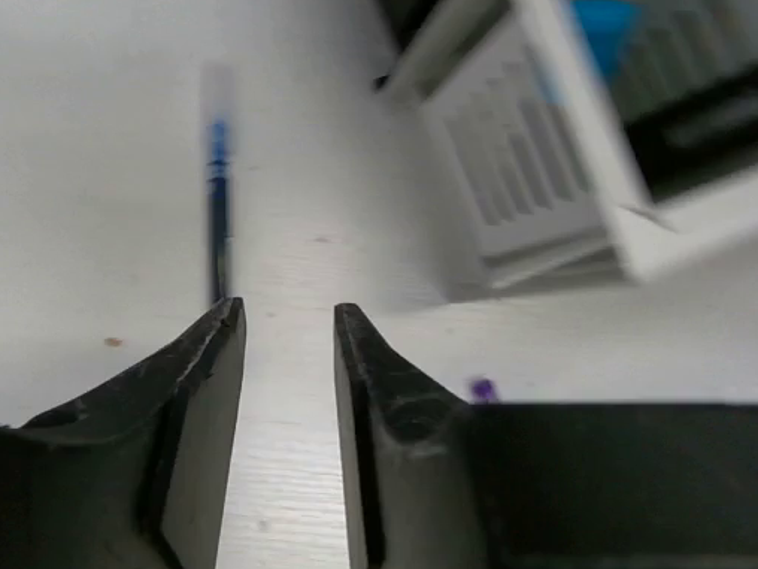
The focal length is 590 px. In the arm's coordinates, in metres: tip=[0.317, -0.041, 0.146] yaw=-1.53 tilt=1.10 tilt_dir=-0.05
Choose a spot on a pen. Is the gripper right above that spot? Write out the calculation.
Pen: at (218, 206)
Where the gripper would land: (251, 341)
Error right in the image: about -0.016 m
Error up in the image: about 0.064 m
Image right, in the arm's axes = (cos(yaw), sin(yaw)) = (cos(-1.53), sin(-1.53)) = (0.041, -0.999)
Image up, in the arm's axes = (-sin(yaw), cos(yaw)) = (0.999, 0.041)
Move = error right * image right + error up * image up = -0.016 * (0.041, -0.999) + 0.064 * (0.999, 0.041) = (0.063, 0.019) m
Goal = tip + move = (0.317, -0.041) + (0.063, 0.019) = (0.380, -0.022) m
Distance to move = sqrt(0.063^2 + 0.019^2) = 0.066 m
Lined up (within 0.02 m)? 0.066 >= 0.02, so no
